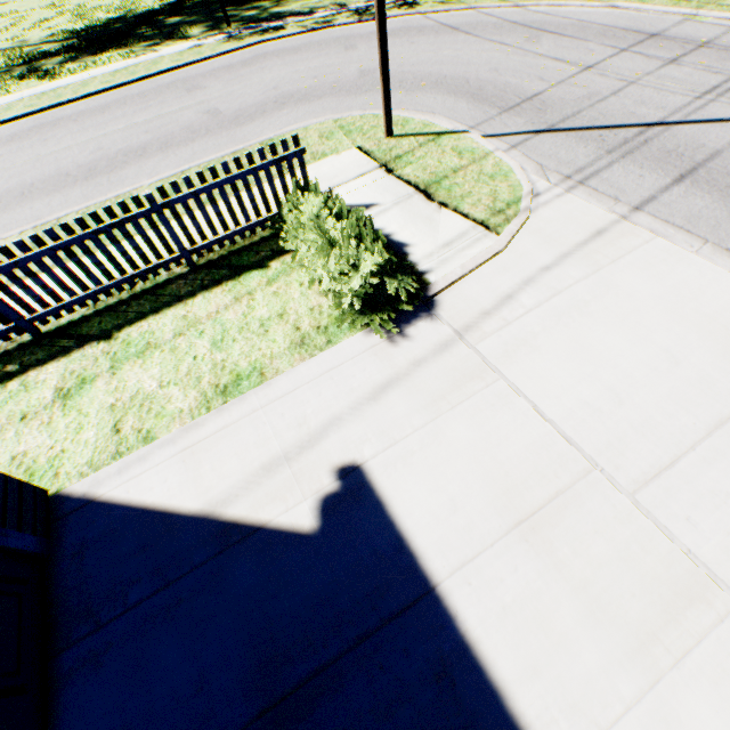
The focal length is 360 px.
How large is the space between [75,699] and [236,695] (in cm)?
133

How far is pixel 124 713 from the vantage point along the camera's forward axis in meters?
2.82

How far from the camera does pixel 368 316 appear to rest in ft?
15.6

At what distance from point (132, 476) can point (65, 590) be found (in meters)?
1.09

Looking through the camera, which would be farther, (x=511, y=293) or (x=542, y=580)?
(x=511, y=293)

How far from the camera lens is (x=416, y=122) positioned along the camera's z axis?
8102 mm

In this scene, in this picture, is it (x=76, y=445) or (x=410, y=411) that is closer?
(x=410, y=411)

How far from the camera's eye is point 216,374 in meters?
4.71

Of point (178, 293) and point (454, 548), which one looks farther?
point (178, 293)

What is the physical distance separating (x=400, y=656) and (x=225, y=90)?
1459 centimetres

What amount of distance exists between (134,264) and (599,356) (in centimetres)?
660

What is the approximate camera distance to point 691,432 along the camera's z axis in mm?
3484

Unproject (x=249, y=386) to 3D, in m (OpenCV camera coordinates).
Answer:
(-1.44, 0.26, 4.54)

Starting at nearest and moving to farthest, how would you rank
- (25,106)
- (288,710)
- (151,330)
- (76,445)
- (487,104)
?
(288,710) → (76,445) → (151,330) → (487,104) → (25,106)

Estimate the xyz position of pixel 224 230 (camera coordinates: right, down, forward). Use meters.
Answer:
(-2.34, -2.23, 6.06)

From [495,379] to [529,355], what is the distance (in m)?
0.53

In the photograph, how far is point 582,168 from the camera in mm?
6375

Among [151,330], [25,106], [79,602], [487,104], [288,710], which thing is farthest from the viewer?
[25,106]

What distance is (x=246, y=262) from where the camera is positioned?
238 inches

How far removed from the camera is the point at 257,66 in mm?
12492

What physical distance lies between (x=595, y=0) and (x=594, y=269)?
13.2 metres

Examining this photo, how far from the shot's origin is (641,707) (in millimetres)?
2492

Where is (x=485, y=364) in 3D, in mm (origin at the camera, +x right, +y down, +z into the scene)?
(1410, -7, 4277)
